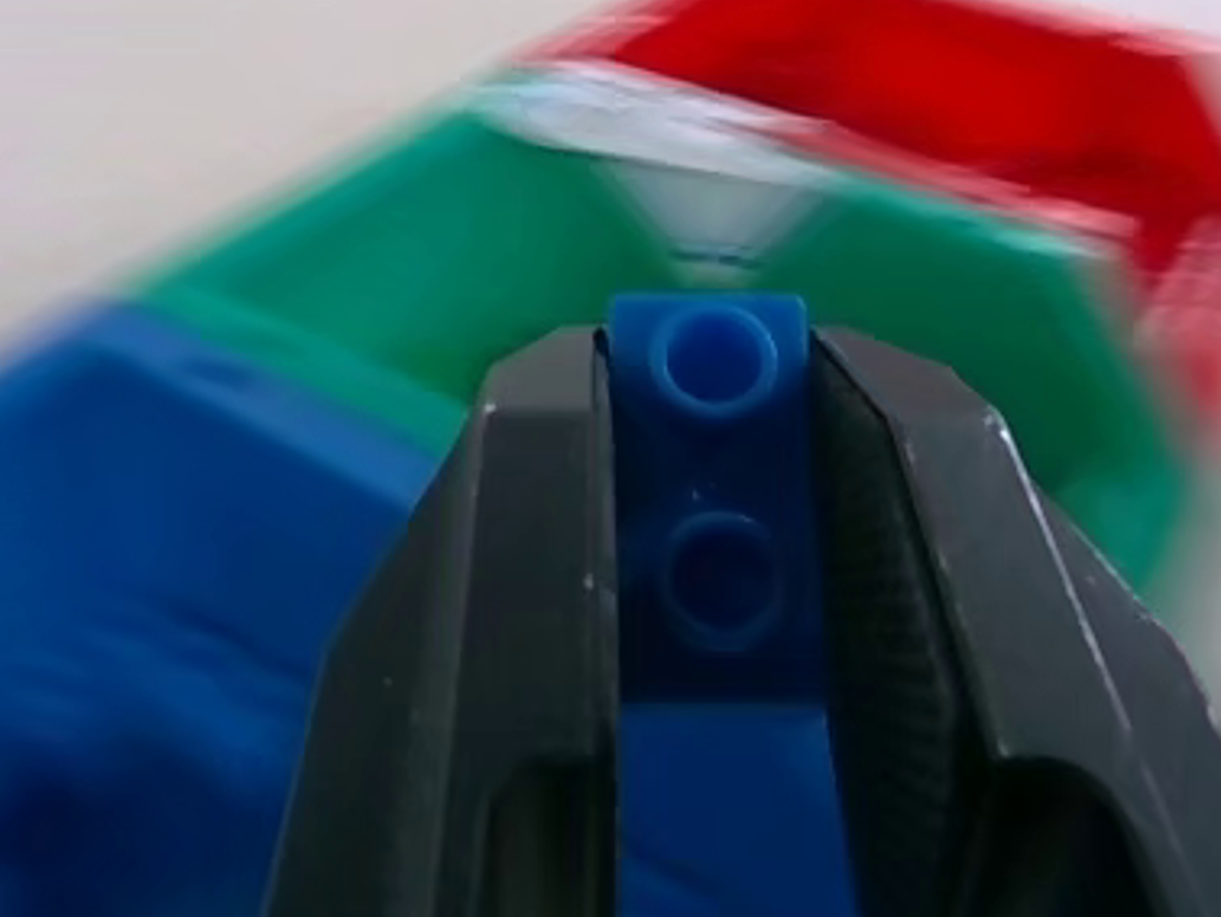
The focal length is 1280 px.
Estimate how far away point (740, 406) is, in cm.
8.7
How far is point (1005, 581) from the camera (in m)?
0.064
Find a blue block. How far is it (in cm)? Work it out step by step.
Position in the image: (704, 367)
Edges: (705, 295), (724, 697)
Size in pixels = √((724 - 705)² + (697 - 295)²) = 402 px
Actual size ≈ 2.7 cm
Depth = focal length × actual size / size in pixels = 1280 × 2.7 / 402 = 8.6 cm
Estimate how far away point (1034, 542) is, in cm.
6.7
